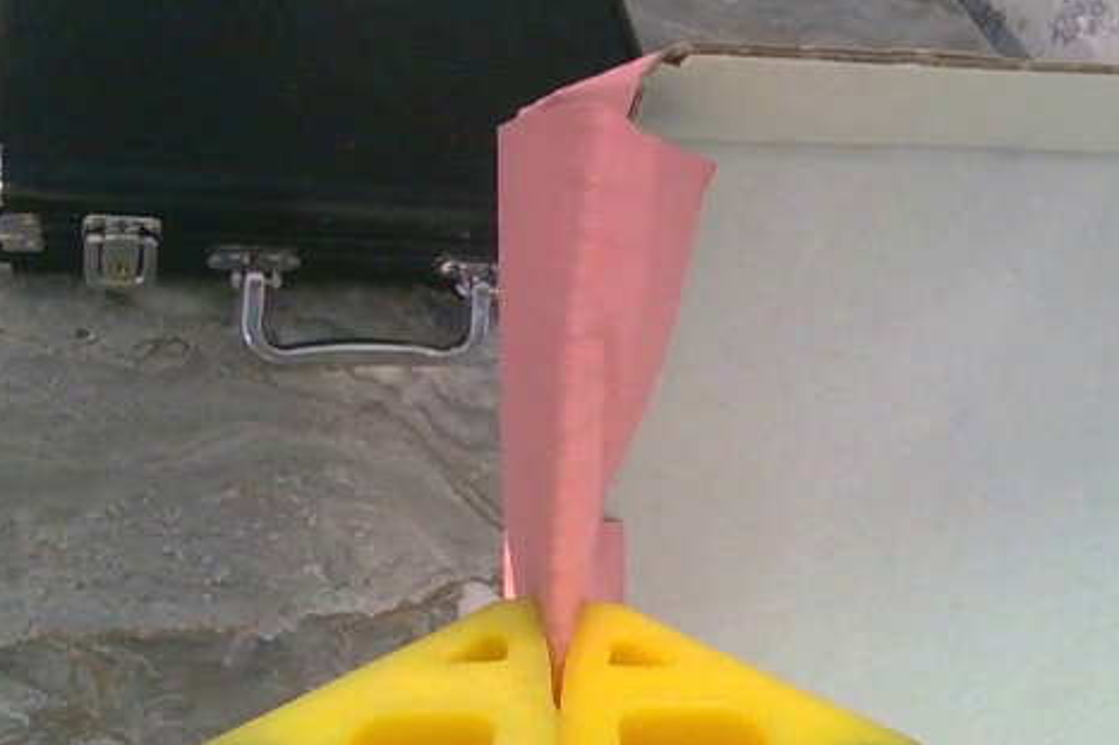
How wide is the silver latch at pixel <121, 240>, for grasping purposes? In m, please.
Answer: 0.025 meters
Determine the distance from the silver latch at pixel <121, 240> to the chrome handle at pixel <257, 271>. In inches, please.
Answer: 2.0 inches
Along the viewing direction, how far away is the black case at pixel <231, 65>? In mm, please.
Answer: 377 millimeters
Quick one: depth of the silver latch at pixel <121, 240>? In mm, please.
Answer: 340 millimeters
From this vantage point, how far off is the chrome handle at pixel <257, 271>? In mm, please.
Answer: 370 millimeters
